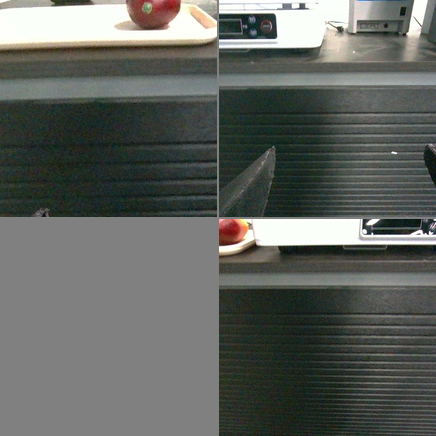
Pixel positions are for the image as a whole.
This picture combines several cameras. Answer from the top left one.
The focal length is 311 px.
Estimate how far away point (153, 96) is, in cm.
28.8
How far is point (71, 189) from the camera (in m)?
0.34
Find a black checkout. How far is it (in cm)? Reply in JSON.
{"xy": [139, 68], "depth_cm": 28.1}
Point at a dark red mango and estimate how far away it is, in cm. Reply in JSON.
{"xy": [153, 2], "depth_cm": 33.7}
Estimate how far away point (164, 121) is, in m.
0.29
